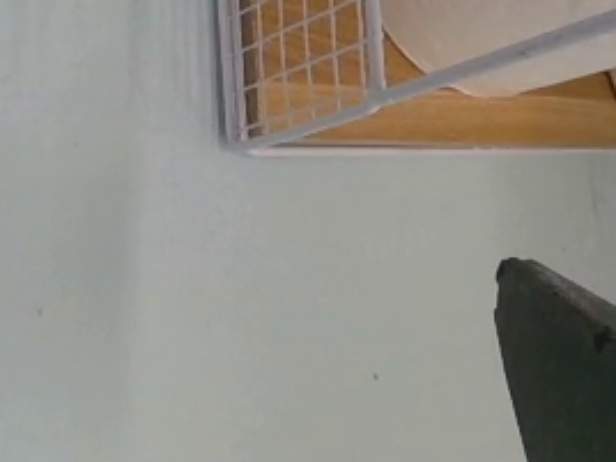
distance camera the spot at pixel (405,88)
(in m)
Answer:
0.221 m
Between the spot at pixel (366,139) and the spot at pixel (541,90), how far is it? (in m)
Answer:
0.089 m
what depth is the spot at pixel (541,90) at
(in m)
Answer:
0.366 m
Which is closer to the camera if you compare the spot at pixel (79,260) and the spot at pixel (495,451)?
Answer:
The spot at pixel (79,260)
